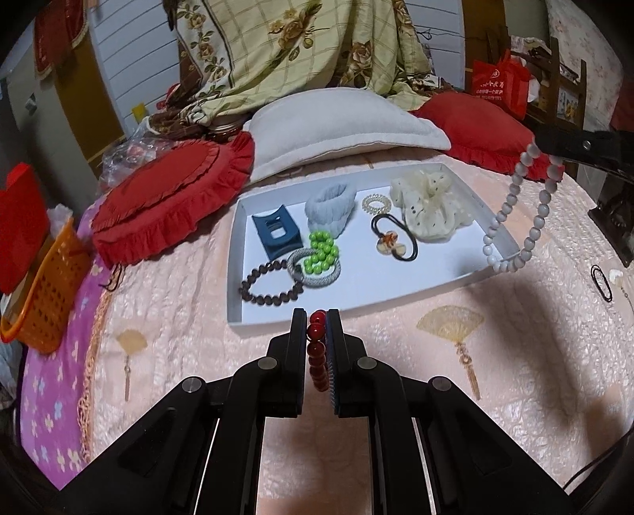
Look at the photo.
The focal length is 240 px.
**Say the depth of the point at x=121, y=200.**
Roughly 33.2 centimeters.

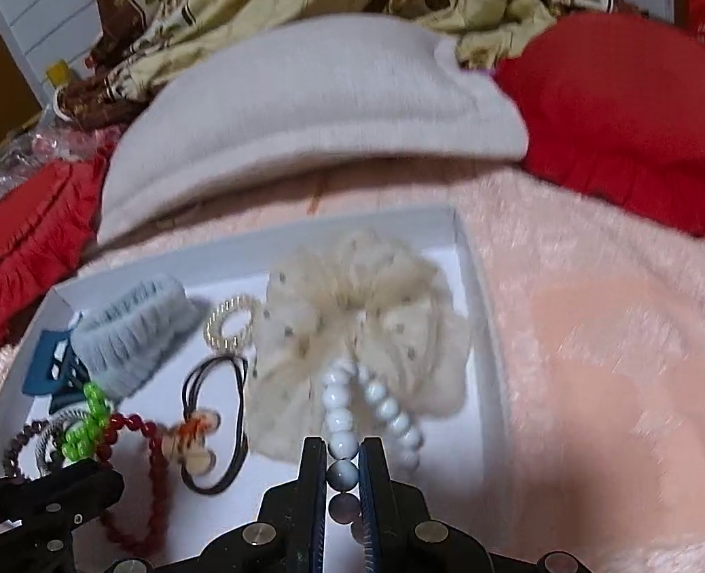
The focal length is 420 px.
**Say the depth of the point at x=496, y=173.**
Roughly 27.9 centimeters.

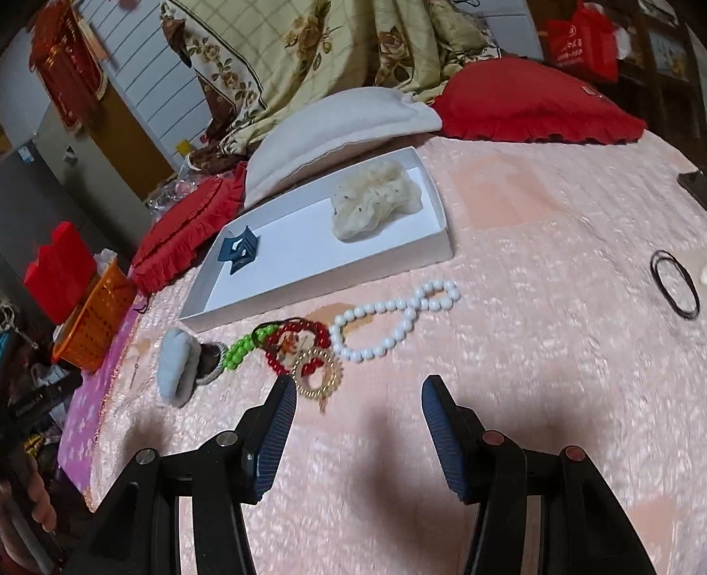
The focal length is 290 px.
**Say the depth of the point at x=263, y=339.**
Roughly 26.4 centimeters.

